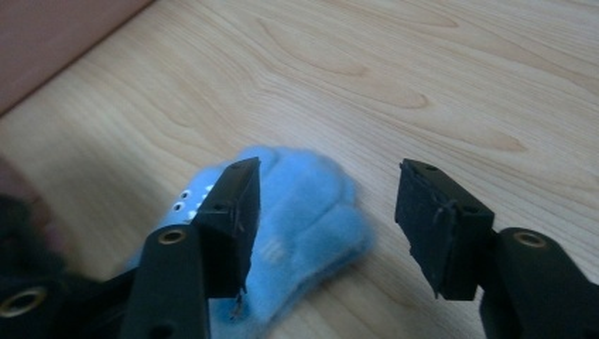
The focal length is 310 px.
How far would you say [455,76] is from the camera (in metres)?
0.175

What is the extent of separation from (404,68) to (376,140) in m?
0.054

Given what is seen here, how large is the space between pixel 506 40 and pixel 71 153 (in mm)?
280

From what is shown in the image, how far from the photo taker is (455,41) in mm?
187

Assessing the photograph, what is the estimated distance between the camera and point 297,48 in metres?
0.208

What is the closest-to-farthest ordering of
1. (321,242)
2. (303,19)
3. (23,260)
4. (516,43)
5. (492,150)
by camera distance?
(23,260) → (321,242) → (492,150) → (516,43) → (303,19)

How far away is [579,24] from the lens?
6.95 inches

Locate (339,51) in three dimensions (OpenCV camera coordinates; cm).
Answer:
(2.7, -7.7, 20.0)

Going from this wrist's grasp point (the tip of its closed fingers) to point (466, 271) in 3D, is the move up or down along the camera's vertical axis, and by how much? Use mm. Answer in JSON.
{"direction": "down", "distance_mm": 18}

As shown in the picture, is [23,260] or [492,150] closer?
[23,260]

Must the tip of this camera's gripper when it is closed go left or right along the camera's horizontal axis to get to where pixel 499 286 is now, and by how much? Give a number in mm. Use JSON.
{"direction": "right", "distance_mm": 33}

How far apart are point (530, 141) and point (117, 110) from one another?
0.247 meters

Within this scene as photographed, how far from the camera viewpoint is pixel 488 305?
0.222ft

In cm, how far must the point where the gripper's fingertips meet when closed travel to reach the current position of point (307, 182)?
2.8

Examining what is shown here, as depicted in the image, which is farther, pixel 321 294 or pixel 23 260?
pixel 321 294

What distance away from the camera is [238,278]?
0.251 ft

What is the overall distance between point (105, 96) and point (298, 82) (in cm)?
14.1

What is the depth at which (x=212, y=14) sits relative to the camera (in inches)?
9.53

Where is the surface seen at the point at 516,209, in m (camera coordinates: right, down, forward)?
(0.097, 0.018, 0.136)

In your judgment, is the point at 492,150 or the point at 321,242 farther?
the point at 492,150

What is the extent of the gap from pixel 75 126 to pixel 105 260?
0.106 meters

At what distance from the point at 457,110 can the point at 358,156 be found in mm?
59

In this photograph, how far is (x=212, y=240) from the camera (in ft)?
0.239

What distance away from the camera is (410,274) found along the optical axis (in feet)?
0.432

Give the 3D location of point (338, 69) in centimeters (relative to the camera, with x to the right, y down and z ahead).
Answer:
(2.5, -6.2, 19.3)

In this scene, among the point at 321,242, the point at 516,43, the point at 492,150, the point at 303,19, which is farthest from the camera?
the point at 303,19

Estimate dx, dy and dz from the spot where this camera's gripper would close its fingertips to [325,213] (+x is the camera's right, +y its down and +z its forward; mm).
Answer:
(3, 13, 19)
